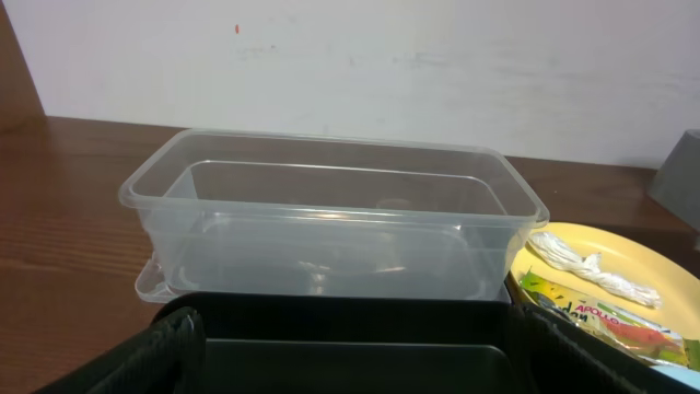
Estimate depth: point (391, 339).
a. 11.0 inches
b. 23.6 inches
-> a. 11.0 inches
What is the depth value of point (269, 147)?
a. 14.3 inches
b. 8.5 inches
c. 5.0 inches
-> a. 14.3 inches
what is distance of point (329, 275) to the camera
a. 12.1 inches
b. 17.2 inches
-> a. 12.1 inches
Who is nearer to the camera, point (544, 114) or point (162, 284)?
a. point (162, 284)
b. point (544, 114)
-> a. point (162, 284)
